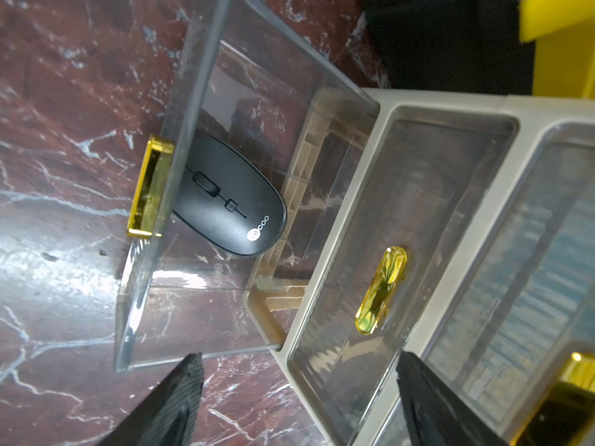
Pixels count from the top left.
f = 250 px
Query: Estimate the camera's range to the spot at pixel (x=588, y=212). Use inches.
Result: 3.8 in.
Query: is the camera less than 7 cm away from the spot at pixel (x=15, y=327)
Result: No.
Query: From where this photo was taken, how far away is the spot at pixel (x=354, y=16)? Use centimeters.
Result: 21.4 cm.
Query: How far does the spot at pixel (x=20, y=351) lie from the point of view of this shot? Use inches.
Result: 6.5 in.
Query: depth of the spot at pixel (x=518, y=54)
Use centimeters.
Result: 14.2 cm.
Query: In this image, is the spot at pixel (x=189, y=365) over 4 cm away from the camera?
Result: Yes.
